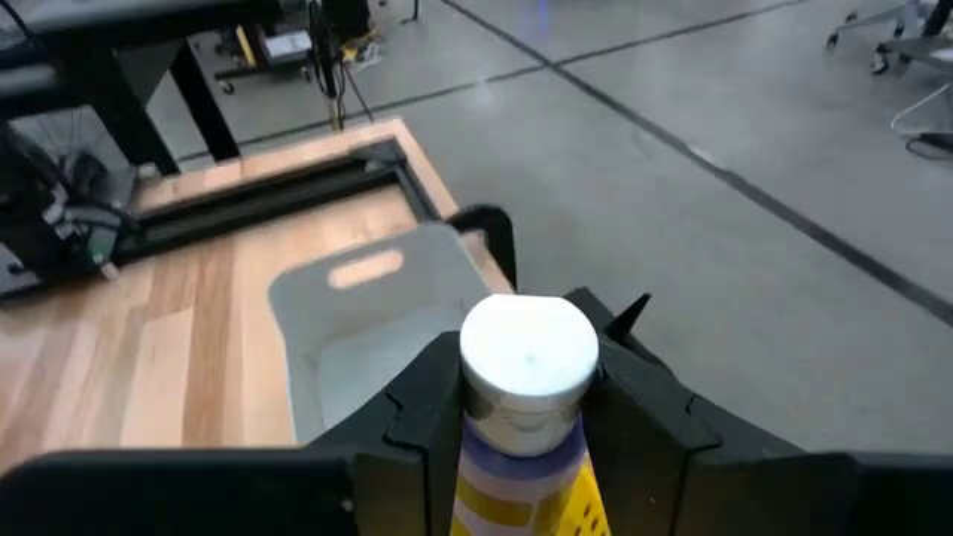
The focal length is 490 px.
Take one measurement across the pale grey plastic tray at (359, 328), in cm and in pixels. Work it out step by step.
True size ≈ 14.4 cm
Edges: (288, 362), (462, 247)
Size in the image = √((462 - 288)² + (362 - 247)²) = 209 px
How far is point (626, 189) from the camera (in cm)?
197.6
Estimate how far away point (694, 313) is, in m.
1.482
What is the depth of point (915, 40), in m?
2.410
